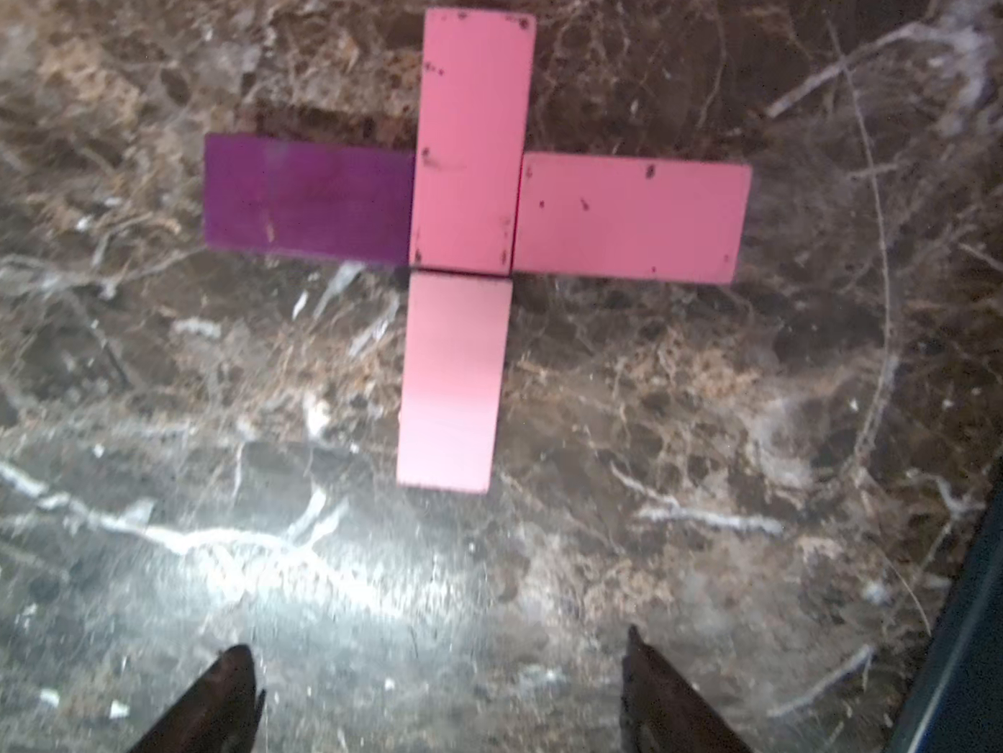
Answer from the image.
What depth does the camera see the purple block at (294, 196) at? Approx. 0.138 m.
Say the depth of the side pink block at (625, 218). Approx. 0.133 m.
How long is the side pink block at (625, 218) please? Approx. 0.060 m.
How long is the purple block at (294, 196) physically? Approx. 0.059 m.
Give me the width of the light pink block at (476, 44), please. Approx. 0.028 m.
